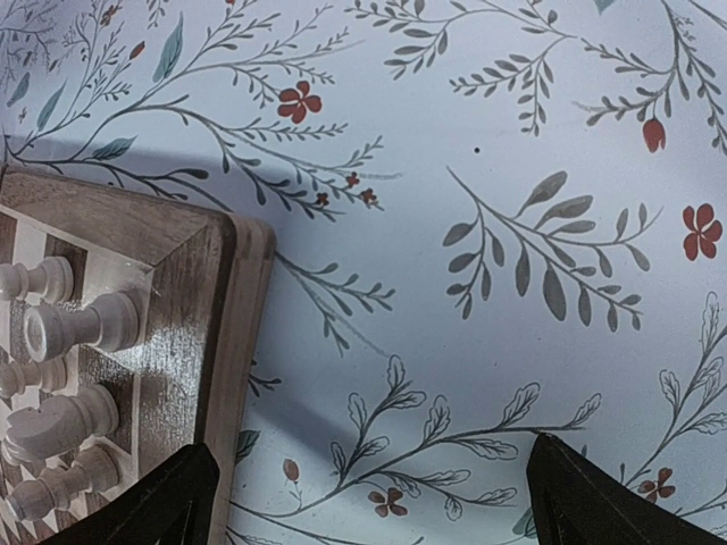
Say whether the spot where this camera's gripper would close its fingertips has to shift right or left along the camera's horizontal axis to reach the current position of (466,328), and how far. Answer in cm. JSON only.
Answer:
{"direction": "right", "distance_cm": 2.5}

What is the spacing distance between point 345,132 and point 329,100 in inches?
0.48

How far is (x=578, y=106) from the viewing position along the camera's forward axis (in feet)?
0.297

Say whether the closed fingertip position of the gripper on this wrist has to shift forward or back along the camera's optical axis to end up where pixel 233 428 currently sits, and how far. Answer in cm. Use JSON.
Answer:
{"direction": "forward", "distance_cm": 1.8}

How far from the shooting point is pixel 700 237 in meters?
0.082

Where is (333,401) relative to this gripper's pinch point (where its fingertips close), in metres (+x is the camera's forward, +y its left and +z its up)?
(0.015, 0.011, 0.014)

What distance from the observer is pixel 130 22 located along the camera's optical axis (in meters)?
0.133

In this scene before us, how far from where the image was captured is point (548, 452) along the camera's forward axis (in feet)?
0.290

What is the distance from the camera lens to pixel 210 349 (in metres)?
0.093

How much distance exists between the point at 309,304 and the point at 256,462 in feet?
0.193

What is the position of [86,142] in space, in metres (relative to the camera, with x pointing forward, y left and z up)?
(0.137, 0.126, 0.057)

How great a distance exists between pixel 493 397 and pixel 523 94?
84 mm

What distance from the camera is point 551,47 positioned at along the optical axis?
92 millimetres

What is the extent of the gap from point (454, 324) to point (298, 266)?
4.7 cm

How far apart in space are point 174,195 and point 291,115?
0.165 ft

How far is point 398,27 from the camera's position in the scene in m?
0.103

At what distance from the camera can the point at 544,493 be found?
0.087m

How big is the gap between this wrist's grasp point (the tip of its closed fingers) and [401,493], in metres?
0.021

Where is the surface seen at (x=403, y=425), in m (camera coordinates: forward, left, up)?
(0.104, -0.011, -0.044)

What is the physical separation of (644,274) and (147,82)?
187mm

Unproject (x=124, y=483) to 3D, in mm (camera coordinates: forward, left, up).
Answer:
(101, 83, -73)

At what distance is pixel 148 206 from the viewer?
9.6 centimetres
